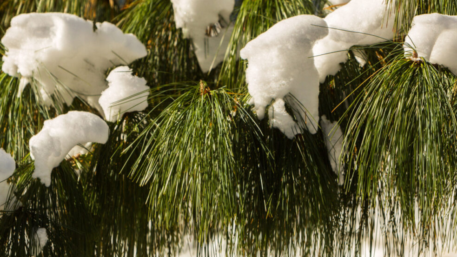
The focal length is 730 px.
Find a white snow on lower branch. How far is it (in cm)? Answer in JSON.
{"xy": [66, 55], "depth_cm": 91.7}
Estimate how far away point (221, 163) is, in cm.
78.1
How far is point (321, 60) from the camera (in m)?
0.836
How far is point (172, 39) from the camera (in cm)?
102.6
